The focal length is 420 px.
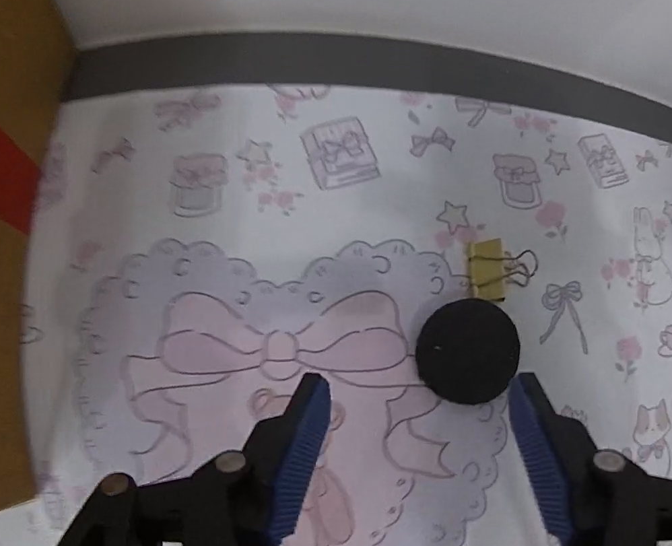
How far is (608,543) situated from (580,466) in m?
0.025

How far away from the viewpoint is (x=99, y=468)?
176 millimetres

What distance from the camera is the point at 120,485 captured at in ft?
0.249

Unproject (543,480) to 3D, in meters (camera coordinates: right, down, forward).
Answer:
(0.046, 0.049, 0.079)

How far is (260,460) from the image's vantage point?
0.086m

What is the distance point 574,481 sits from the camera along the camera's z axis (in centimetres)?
6.6

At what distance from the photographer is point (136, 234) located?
0.213 m

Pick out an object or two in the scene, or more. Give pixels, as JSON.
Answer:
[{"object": "round black disc", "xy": [468, 353]}, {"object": "gold binder clip", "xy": [488, 268]}, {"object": "patterned mat", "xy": [343, 180]}]

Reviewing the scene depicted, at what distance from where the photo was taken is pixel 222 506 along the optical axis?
6.9cm

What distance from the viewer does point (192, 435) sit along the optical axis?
0.184 meters

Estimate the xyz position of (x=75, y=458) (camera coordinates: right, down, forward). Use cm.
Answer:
(-14.7, 9.7, 17.7)

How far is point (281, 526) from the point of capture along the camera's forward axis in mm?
74
